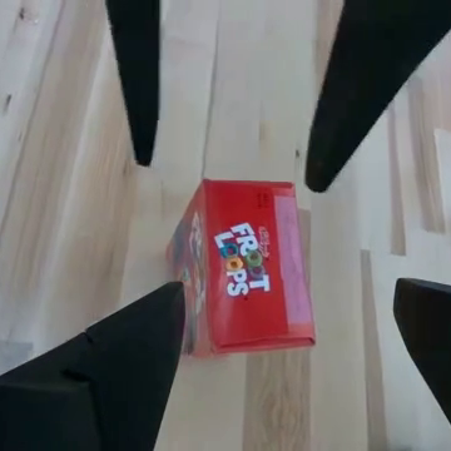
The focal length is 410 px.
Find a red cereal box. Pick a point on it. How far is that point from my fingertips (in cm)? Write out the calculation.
Where the fingertips would meet: at (289, 300), depth ≈ 11.0 cm
Red cereal box: at (236, 258), depth ≈ 16.4 cm
Forward = object depth − fingertip depth = 16.4 − 11.0 = 5.4 cm
Right of the fingertips ≈ -1.6 cm
Down from the fingertips ≈ -0.7 cm
Distance = √(forward² + right² + down²) = √(5.4² + (-1.6)² + (-0.7)²) = 5.7 cm
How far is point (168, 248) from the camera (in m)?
0.273
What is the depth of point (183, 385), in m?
0.257
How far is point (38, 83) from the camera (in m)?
0.289
